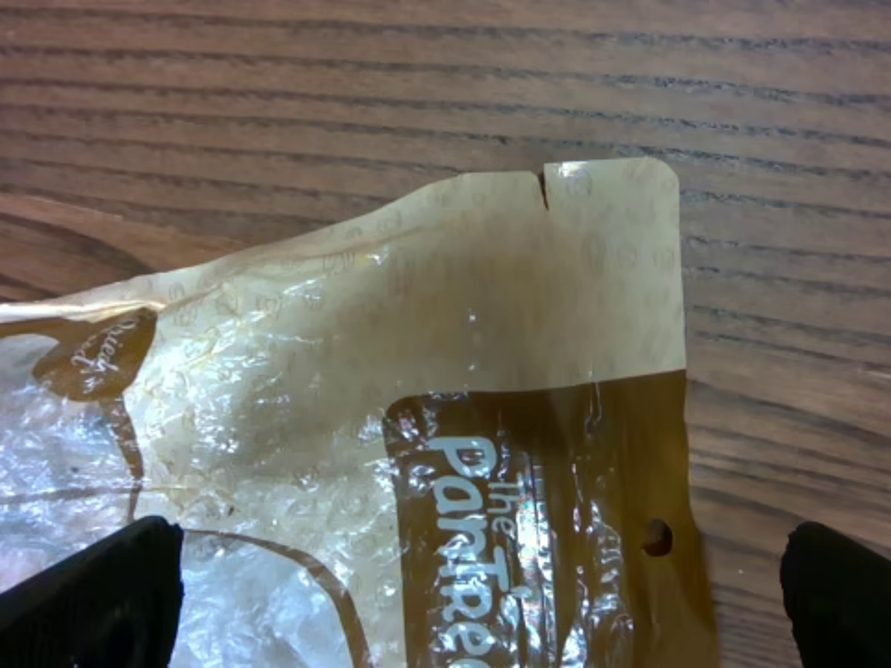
axial distance tip to the packet located at x=375, y=396: 29 mm
the packet located at x=375, y=396 alignment move from the gripper axis: left 23 mm / up 11 mm
